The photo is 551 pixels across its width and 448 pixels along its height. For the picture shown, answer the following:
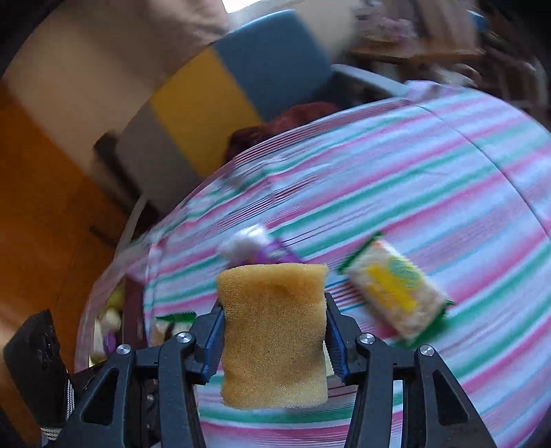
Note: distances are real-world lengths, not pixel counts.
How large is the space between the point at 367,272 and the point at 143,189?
1.194 metres

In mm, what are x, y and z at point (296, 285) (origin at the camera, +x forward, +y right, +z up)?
(101, 11, -22)

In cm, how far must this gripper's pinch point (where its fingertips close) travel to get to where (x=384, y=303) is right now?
9.9

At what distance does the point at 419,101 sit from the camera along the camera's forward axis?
30.0 cm

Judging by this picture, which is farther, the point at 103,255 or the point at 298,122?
the point at 103,255

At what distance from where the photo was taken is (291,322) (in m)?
0.096

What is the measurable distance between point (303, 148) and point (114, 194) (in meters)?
1.582

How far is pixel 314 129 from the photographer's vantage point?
1.243 feet

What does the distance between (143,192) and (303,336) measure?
122.4 cm

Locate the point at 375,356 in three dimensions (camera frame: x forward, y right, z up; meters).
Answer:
(0.064, 0.038, -0.043)

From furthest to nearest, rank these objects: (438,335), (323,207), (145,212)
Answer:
(145,212) → (323,207) → (438,335)

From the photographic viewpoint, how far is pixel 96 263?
3.297ft

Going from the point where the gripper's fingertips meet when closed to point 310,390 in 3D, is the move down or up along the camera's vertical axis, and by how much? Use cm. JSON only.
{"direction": "down", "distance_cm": 3.8}

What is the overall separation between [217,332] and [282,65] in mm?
891

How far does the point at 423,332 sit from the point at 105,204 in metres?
1.758

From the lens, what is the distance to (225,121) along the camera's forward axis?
767mm

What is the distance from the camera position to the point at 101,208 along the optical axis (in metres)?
1.138

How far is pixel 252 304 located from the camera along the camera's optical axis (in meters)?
0.100

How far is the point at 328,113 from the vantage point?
589mm

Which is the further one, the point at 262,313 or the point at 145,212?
the point at 145,212

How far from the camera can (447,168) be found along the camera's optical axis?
0.653 ft

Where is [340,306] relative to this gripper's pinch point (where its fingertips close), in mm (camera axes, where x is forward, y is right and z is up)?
(66, 64, -28)

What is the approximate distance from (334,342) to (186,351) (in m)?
0.063

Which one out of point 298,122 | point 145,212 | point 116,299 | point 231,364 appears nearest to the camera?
point 231,364

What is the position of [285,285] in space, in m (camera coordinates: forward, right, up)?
(0.101, 0.005, -0.022)

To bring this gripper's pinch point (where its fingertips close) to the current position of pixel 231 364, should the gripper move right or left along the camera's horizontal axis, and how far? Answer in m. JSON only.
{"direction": "left", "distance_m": 0.023}

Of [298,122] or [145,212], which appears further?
[145,212]
